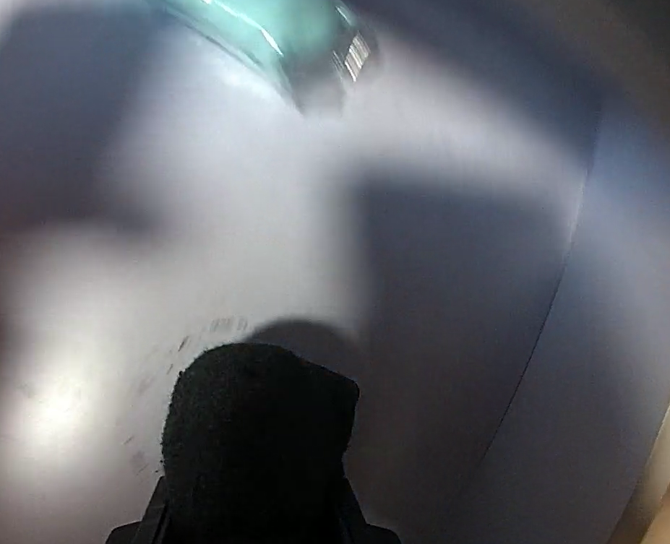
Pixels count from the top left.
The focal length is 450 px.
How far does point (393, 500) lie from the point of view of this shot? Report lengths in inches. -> 4.8in.
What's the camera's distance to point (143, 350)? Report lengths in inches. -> 4.2in.
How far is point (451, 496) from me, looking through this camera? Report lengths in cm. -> 12.7cm.
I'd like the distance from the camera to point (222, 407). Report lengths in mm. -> 91mm.
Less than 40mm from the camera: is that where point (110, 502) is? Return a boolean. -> False
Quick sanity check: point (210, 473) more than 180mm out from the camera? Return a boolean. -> False
